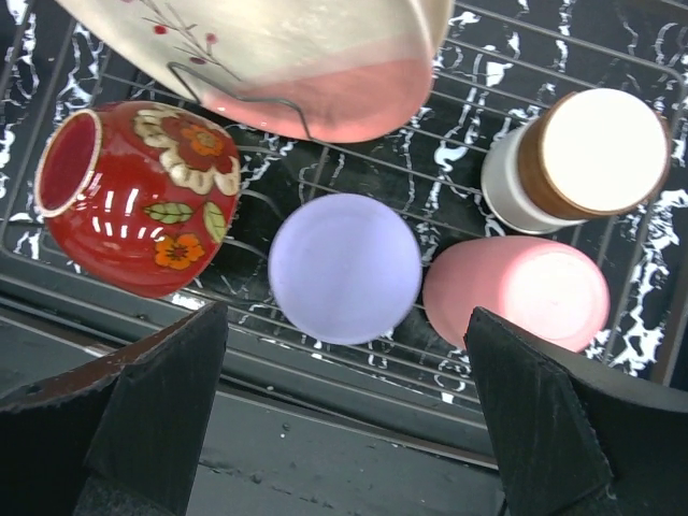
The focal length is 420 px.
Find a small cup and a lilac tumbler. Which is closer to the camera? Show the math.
Small cup: at (591, 160), depth: about 21.5 cm
Lilac tumbler: at (345, 269), depth: about 17.3 cm
Depths: 17.3 < 21.5
Closer: lilac tumbler
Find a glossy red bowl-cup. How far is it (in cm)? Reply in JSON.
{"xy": [137, 185], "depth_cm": 19.9}
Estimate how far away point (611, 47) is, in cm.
33.0
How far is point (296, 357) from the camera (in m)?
0.319
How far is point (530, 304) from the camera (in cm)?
18.9
